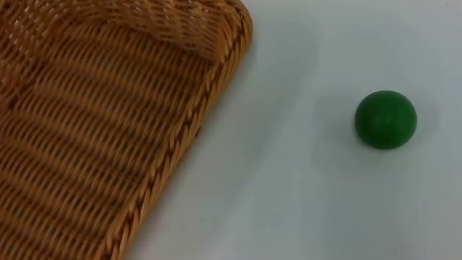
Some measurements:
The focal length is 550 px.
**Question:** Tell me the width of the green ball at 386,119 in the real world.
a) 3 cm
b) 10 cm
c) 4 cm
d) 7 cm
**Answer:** c

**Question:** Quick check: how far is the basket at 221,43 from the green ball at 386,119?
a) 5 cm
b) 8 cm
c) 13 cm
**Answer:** c

